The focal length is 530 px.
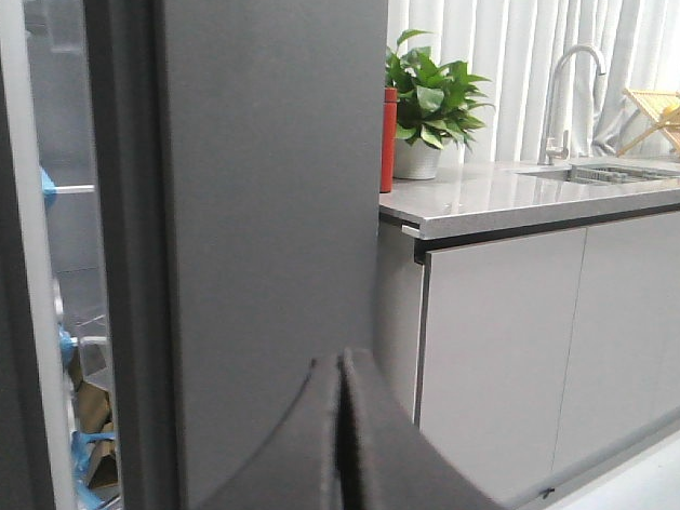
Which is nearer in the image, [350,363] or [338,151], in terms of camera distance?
[350,363]

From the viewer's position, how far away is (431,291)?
3.473 feet

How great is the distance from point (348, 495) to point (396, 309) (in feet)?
3.239

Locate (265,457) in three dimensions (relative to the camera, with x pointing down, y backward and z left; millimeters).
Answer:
(28, -75, 10)

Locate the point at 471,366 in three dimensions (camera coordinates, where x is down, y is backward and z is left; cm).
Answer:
(24.8, -118.3, -29.3)

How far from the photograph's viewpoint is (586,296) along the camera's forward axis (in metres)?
1.400

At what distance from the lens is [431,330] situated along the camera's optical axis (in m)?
1.081

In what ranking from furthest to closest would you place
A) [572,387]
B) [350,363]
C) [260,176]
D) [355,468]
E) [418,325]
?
[572,387]
[418,325]
[260,176]
[350,363]
[355,468]

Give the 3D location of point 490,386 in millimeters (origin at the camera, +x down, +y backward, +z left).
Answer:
(305, -1240, -349)

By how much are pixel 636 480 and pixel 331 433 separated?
214.1 centimetres

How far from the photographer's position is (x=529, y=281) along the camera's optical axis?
48.95 inches

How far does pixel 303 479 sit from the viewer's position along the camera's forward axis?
70 millimetres

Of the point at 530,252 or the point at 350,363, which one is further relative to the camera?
the point at 530,252

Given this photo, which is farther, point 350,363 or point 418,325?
point 418,325

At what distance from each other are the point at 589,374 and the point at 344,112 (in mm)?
1131

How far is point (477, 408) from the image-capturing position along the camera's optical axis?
1.231 meters

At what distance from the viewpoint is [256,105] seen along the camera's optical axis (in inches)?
27.27

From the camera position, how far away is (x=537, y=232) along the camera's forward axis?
124.9 centimetres

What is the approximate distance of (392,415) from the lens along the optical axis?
87 mm

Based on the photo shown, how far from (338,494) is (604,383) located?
170.9cm

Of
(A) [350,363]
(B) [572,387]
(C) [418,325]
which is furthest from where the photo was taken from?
(B) [572,387]

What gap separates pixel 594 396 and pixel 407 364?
30.46 inches

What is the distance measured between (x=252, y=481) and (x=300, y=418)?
0.017 meters
